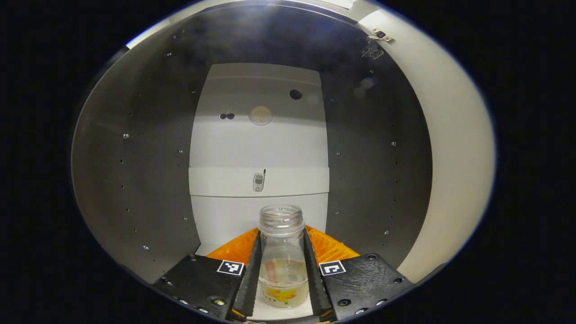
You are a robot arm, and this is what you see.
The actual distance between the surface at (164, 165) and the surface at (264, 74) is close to 35.6 cm.
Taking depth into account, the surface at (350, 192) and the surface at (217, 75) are 46.7 cm apart.
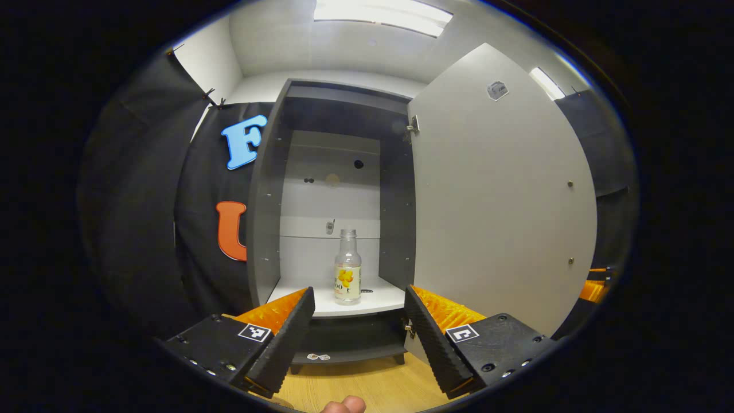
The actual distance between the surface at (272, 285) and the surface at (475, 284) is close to 45.2 cm.
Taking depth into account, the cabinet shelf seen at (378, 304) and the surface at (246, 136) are 99.1 cm apart.
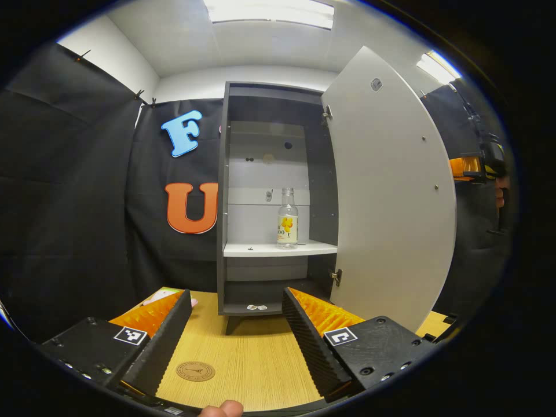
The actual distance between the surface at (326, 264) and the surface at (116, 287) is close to 100.6 cm.
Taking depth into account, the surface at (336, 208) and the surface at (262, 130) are 51.3 cm apart.
